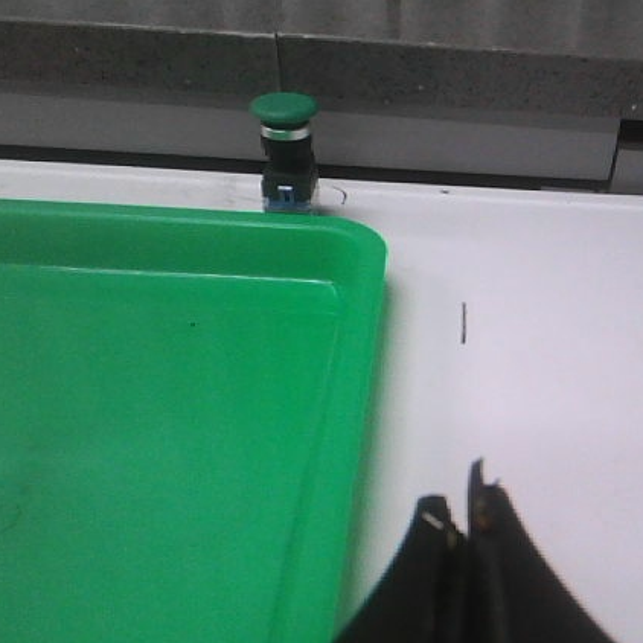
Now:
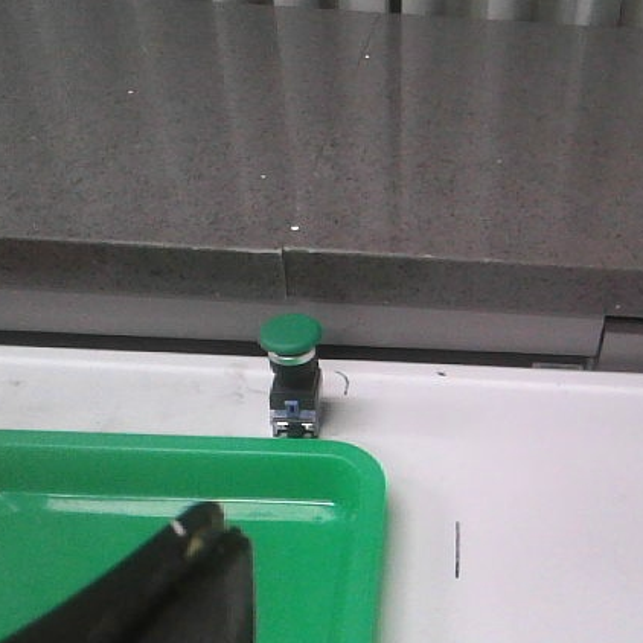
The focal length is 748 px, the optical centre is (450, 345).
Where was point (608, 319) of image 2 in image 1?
[623, 126]
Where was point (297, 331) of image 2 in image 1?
[292, 103]
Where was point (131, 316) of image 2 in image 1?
[116, 124]
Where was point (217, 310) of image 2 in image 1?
[206, 116]
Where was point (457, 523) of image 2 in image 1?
[464, 303]
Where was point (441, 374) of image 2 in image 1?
[444, 192]
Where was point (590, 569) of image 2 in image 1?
[605, 341]
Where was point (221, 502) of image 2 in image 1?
[210, 278]
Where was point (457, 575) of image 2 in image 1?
[463, 342]
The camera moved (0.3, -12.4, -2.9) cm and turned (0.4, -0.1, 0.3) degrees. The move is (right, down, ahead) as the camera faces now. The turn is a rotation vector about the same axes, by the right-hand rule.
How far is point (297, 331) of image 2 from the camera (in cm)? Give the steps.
In image 1: (292, 103)
Lens distortion: small
Without the rotation = (292, 103) rotated by (-0.4, 0.1, -0.3) degrees = (292, 110)
Parallax in y = 110 - 331 = -221 px
Pixels from centre = 110 - 345 = -235 px
Depth = (focal length * move down - pixels from centre * move ahead) / parallax = (748 * (-12.4) - (-235) * (-2.9)) / (-221) = (-9275.2 - 681.5) / (-221) = -9956.7 / (-221) = 45.1 cm
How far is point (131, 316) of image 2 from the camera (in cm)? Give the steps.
In image 1: (116, 124)
Lens distortion: small
Without the rotation = (116, 124) rotated by (-0.4, 0.1, -0.3) degrees = (117, 132)
Parallax in y = 132 - 316 = -184 px
Pixels from centre = 132 - 345 = -213 px
Depth = (focal length * move down - pixels from centre * move ahead) / parallax = (748 * (-12.4) - (-213) * (-2.9)) / (-184) = (-9275.2 - 617.7) / (-184) = -9892.9 / (-184) = 53.8 cm
